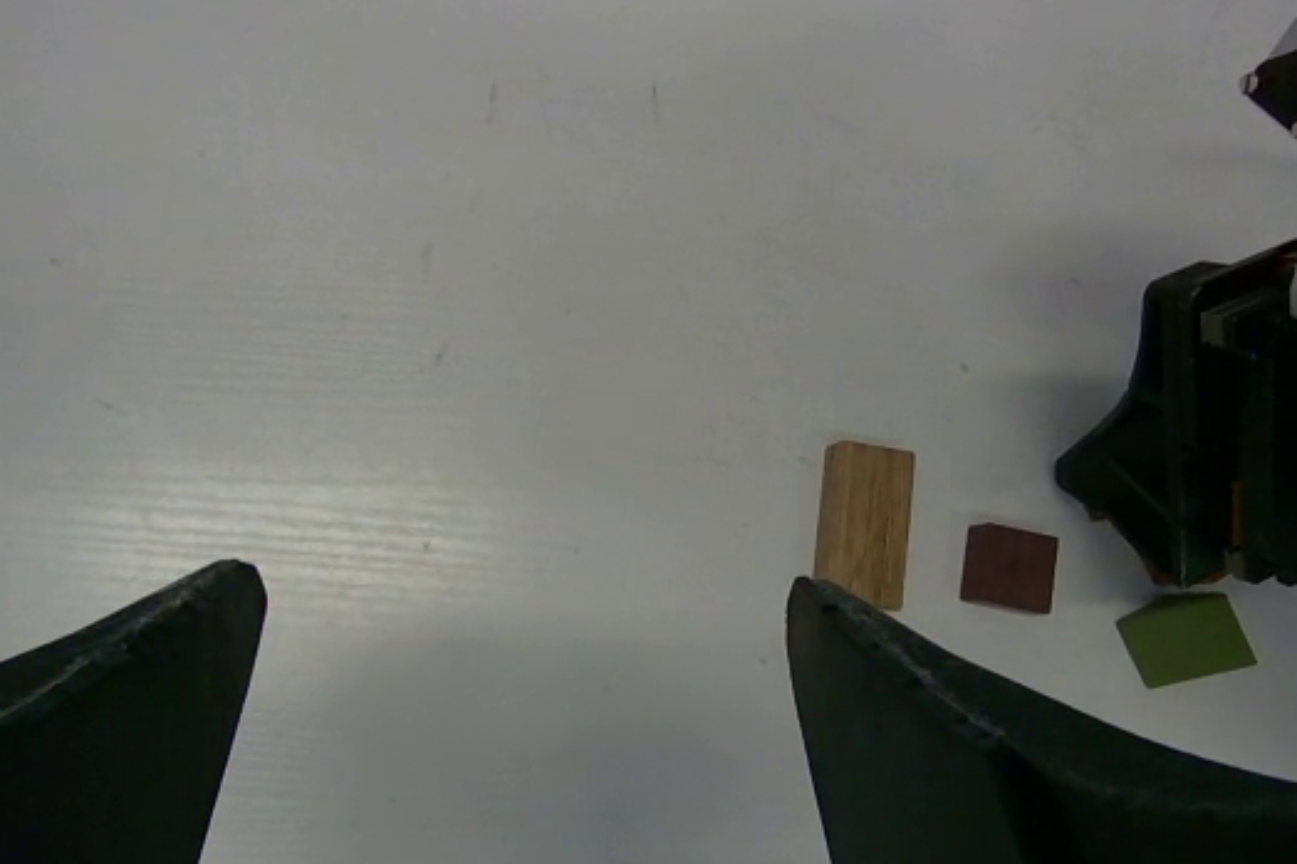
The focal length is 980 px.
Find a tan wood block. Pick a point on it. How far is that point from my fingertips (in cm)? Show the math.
Where the fingertips would meet: pixel (517, 593), depth ~ 14.9 cm
Tan wood block: pixel (867, 481), depth ~ 35.6 cm
Forward = object depth - fingertip depth = 35.6 - 14.9 = 20.7 cm
Right of the fingertips ~ 12.0 cm
Down from the fingertips ~ -1.8 cm
Total distance = sqrt(forward**2 + right**2 + down**2) = sqrt(20.7**2 + 12.0**2 + (-1.8)**2) = 24.0 cm
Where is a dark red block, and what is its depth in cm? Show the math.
Location: (1011, 563)
Edges: (965, 560), (1053, 575)
Size in pixels = sqrt((1053 - 965)**2 + (575 - 560)**2) = 89 px
Actual size ~ 3.3 cm
Depth = focal length * actual size / size in pixels = 980 * 3.3 / 89 = 36.3 cm
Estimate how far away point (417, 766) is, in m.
0.337
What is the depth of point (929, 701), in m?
0.094
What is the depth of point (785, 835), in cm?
34.9
